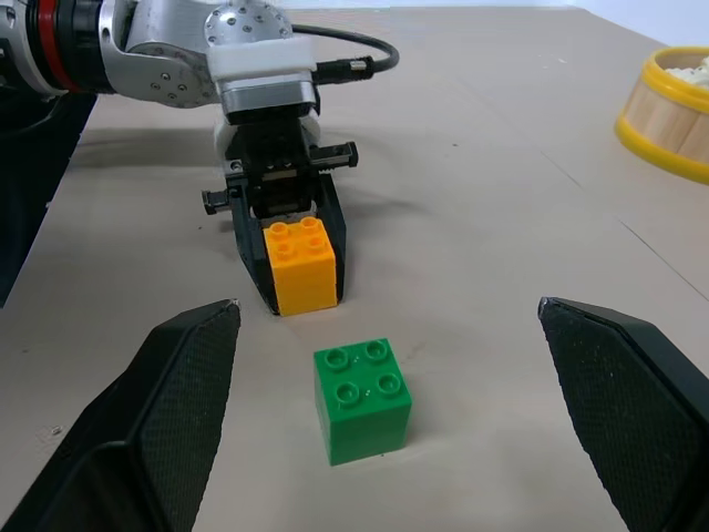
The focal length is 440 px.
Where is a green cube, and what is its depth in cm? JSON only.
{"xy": [362, 398], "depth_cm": 15.9}
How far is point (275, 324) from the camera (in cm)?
22.2
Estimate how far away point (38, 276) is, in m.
0.241
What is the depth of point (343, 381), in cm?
16.0
